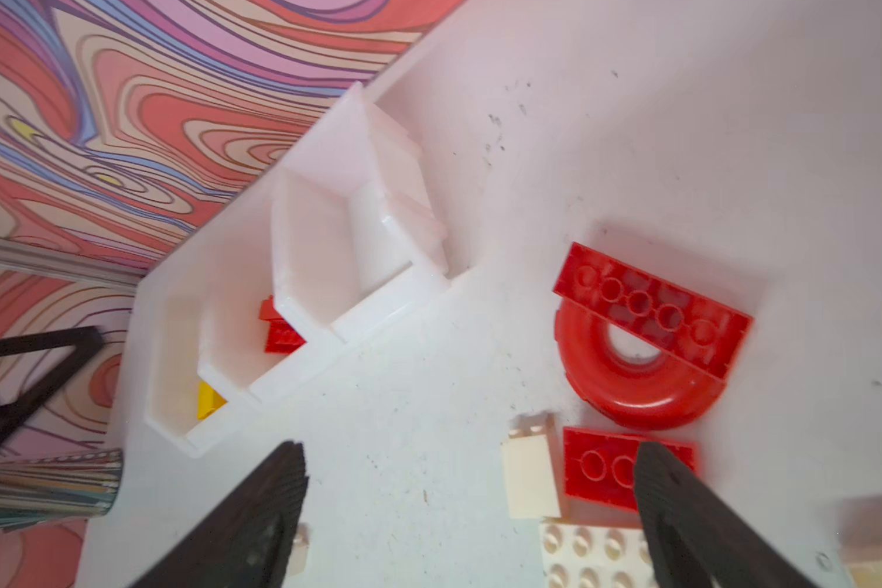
sideways offset of the white lego at <527, 461> from fingertips - 4.0 cm to the right
the white lego at <527, 461> forward distance from tips along the approach axis - 8.9 cm
